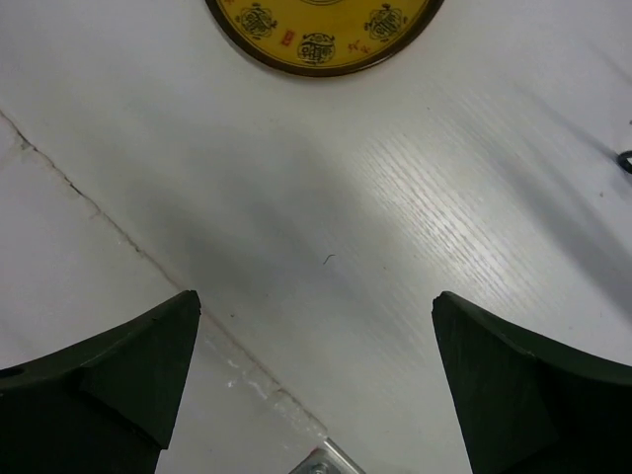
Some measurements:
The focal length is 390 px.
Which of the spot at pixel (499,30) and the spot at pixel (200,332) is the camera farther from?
The spot at pixel (200,332).

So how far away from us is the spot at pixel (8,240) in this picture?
About 25.9 cm.

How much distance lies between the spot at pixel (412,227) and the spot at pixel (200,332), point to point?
About 15.4 cm.

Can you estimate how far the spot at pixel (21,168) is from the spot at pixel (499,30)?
About 31.1 cm.

